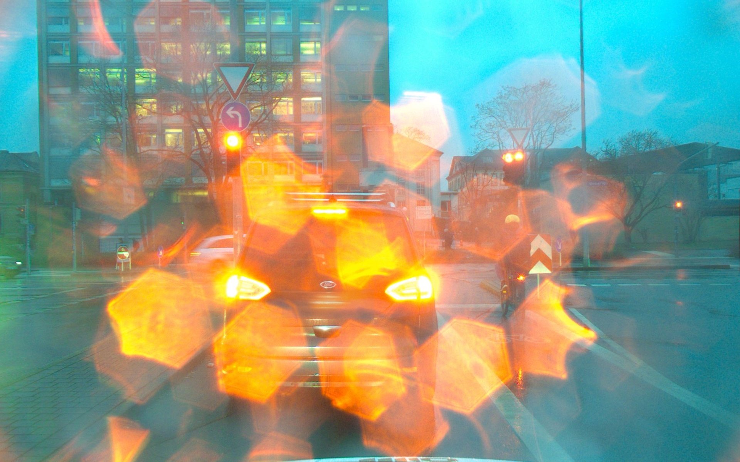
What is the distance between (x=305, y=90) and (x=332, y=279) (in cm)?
869

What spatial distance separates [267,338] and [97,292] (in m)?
26.0

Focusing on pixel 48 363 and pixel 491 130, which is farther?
pixel 491 130

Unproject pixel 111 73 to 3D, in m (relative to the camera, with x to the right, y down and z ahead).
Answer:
(-4.98, -2.77, 11.74)

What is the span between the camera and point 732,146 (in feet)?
232

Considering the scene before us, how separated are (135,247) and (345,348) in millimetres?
26237

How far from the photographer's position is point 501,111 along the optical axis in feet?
41.1

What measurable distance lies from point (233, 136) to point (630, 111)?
307 inches

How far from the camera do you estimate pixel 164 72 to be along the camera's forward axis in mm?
12095

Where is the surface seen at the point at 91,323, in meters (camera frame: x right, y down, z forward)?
(-12.54, 4.05, 27.45)

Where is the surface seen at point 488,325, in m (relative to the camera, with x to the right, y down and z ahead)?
(2.26, 1.87, 12.44)

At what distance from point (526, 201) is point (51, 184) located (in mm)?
77166

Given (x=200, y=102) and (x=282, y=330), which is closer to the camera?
(x=282, y=330)

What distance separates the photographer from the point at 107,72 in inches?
460

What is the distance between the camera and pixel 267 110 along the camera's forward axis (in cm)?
1267

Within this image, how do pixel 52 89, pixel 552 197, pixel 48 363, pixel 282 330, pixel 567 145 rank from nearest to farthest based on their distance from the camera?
pixel 282 330
pixel 48 363
pixel 567 145
pixel 552 197
pixel 52 89

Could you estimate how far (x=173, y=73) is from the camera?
478 inches

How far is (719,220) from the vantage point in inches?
2170

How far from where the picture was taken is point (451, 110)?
15.7 meters

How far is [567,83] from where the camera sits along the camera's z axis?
597 inches

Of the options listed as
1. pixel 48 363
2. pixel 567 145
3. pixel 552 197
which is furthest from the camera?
pixel 552 197

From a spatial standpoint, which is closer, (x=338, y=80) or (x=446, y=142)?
(x=338, y=80)

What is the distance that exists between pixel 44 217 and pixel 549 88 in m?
62.9
